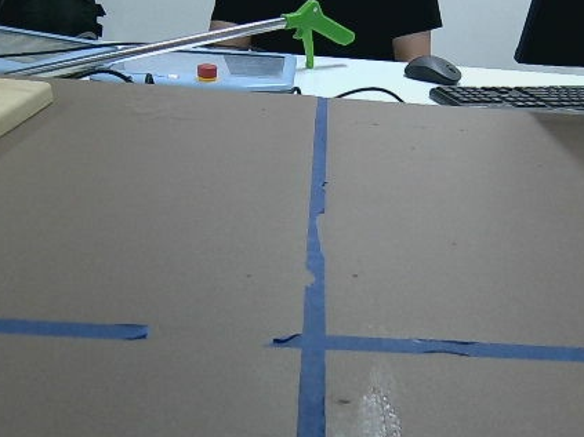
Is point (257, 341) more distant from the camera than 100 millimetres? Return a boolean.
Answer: true
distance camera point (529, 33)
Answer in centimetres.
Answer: 65.8 centimetres
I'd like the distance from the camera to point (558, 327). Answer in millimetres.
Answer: 296 millimetres
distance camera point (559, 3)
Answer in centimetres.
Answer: 64.3 centimetres
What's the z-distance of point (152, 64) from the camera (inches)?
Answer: 40.1 inches
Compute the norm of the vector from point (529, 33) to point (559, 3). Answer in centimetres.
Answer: 4.0 centimetres
